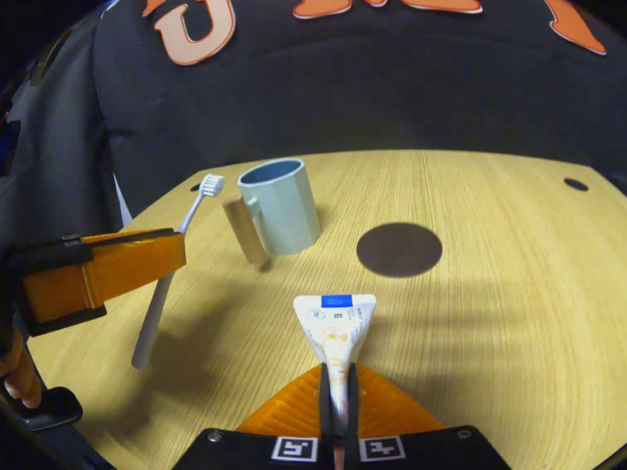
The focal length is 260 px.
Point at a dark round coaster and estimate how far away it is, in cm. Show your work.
Location: (398, 250)
Edges: (356, 250), (442, 250)
Size in pixels = 442 - 356 = 86 px
Real size ≈ 9.5 cm
Depth = focal length · real size / size in pixels = 260 · 9.5 / 86 = 28.7 cm
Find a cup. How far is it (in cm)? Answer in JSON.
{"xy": [279, 206], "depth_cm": 26.2}
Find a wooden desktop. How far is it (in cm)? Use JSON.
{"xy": [545, 296], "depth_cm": 19.2}
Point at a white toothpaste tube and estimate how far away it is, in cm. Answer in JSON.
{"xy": [336, 325], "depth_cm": 14.9}
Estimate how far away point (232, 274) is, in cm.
29.7
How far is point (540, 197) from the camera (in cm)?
31.7
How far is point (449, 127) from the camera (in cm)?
44.5
